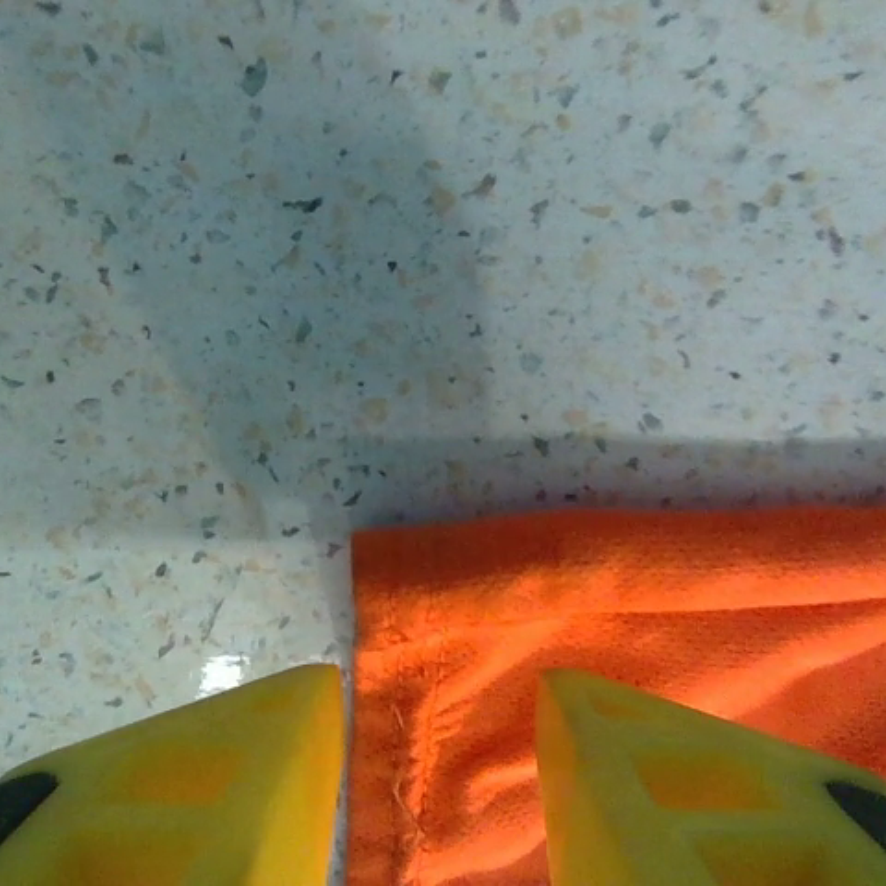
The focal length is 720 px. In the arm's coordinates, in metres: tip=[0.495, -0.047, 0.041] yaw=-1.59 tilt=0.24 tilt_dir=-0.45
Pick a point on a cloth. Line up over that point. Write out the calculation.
Cloth: pixel (853, 632)
Spot straight below the gripper: (427, 641)
Gap right in the picture ~ 0.069 m
Gap up in the picture ~ -0.003 m
Picture right, in the arm's axes = (cos(yaw), sin(yaw)) = (cos(-1.59), sin(-1.59)) = (-0.019, -1.000)
Picture up, in the arm's axes = (-sin(yaw), cos(yaw)) = (1.000, -0.019)
Move = gap right * picture right + gap up * picture up = 0.069 * (-0.019, -1.000) + (-0.003) * (1.000, -0.019) = (-0.004, -0.069) m
Target = tip + move = (0.495, -0.047) + (-0.004, -0.069) = (0.491, -0.116) m
Distance to move = sqrt((-0.004)**2 + (-0.069)**2) = 0.069 m
Lined up to begin with (within 0.02 m)? 0.069 >= 0.02, so no
